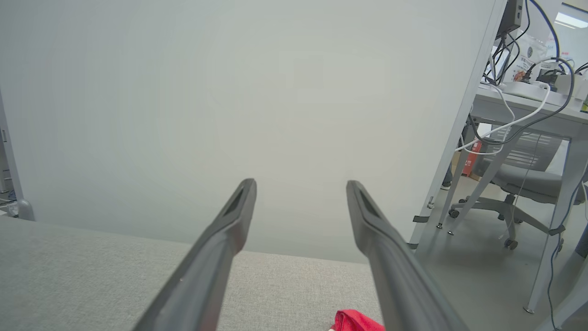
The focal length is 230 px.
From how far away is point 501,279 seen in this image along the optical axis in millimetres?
1127

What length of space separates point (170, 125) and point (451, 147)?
28.87 inches

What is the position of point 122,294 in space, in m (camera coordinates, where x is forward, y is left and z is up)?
(0.292, 0.230, -0.174)

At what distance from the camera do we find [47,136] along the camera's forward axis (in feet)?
1.92

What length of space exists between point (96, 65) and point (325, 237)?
0.75 m

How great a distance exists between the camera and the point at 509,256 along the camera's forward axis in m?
1.31

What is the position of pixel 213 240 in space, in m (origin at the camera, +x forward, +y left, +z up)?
(0.077, 0.028, -0.026)

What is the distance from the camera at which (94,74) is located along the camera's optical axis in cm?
53.7

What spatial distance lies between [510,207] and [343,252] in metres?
1.59

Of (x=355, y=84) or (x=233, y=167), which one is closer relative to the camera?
(x=355, y=84)

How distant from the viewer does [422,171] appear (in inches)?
24.06

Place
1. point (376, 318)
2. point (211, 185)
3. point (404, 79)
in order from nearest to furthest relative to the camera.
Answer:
point (376, 318), point (404, 79), point (211, 185)

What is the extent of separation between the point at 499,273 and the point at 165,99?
1720 mm

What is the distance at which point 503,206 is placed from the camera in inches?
60.90

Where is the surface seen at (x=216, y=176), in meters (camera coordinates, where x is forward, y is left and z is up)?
(0.612, 0.210, -0.029)

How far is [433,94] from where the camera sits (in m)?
0.55

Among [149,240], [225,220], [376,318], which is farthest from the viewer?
[149,240]

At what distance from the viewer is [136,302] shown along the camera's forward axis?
0.29 metres

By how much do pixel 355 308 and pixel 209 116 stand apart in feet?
1.68

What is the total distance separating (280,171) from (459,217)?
1459 mm

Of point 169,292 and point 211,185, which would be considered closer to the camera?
point 169,292

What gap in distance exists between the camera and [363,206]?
89mm

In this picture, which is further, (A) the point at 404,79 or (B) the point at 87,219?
(B) the point at 87,219
